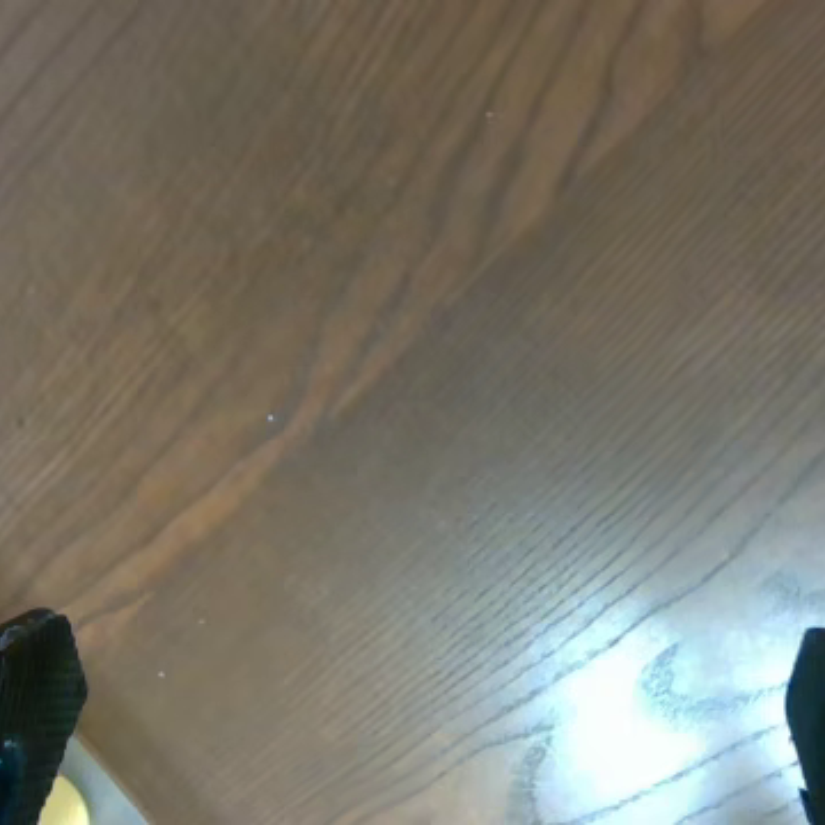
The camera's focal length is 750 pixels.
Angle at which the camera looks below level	73°
